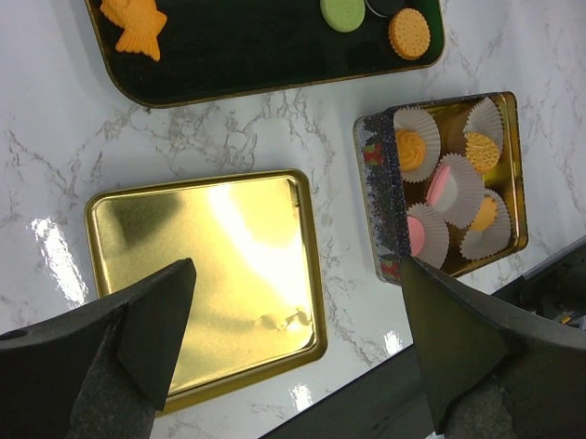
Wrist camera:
When the tin seen at 377,207 and the spot at 577,208 are compared by camera distance, the farther is the spot at 577,208.
Measured from the camera, the spot at 492,138 is 0.398 m away.
Looking at the spot at 556,351 and the spot at 153,107, the camera sits closer to the spot at 556,351.
In camera coordinates, the spot at 268,349 has a depth of 0.324 m.
